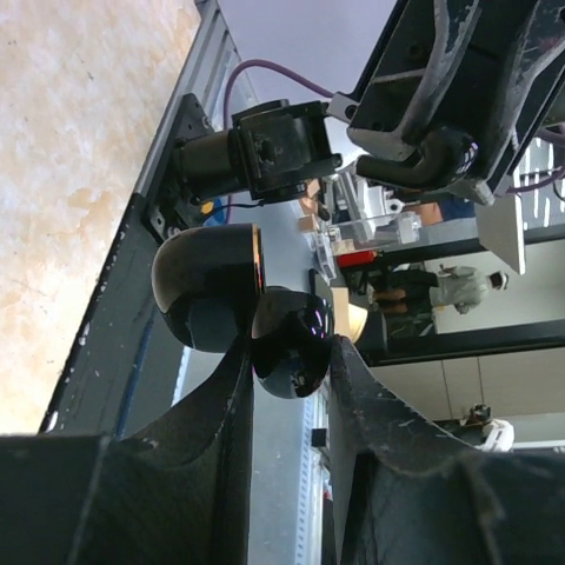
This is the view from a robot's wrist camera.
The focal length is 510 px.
- How wide should I open the fingers to get around the small black curved earbud seen at <294, 317>? A rough figure will do.
- 20 mm
- Quick one: depth of the small black curved earbud seen at <294, 317>? A rough figure will do.
- 130 mm
- What would a ruler say the small black curved earbud seen at <294, 317> is, lengthwise? A rough figure will do.
- 29 mm
